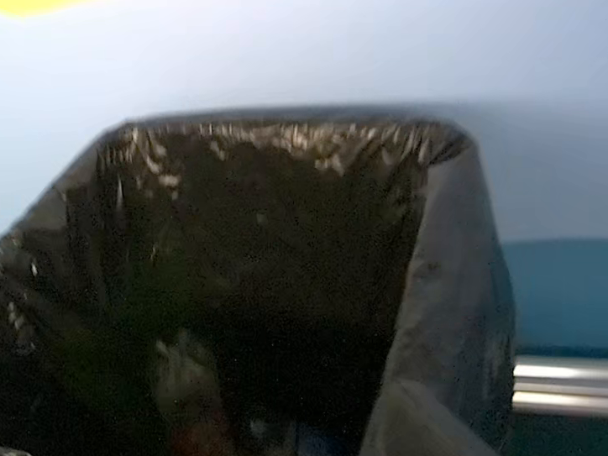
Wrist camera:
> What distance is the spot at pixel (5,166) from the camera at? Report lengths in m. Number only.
0.581
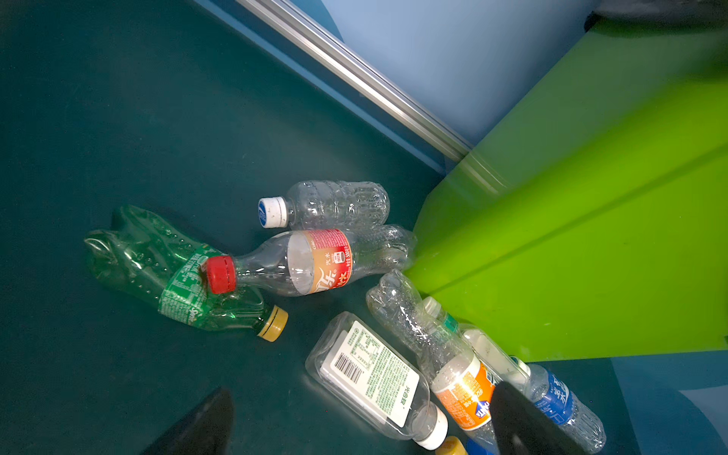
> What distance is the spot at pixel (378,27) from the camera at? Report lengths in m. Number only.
0.369
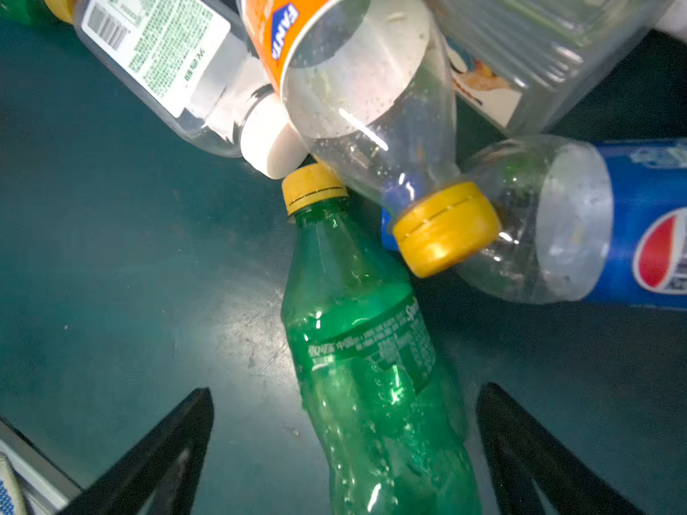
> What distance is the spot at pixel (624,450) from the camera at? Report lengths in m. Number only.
0.141
